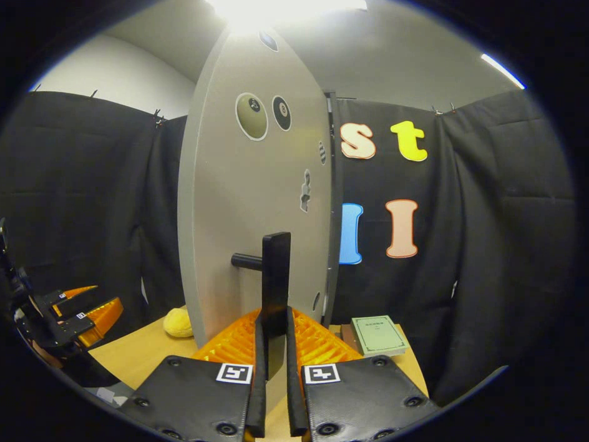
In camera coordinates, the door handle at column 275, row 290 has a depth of 11.2 centimetres.
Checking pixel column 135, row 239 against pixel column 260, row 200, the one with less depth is pixel column 260, row 200.
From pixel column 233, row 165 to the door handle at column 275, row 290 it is 9.3 centimetres.
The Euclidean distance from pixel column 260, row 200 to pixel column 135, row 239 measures 118.3 centimetres.
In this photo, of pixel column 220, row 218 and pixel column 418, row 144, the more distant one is pixel column 418, row 144.
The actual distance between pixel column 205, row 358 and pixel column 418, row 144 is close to 113.2 centimetres.
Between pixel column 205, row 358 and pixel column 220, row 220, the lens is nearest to pixel column 205, row 358.
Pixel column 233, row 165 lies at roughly 12.1 centimetres from the camera.
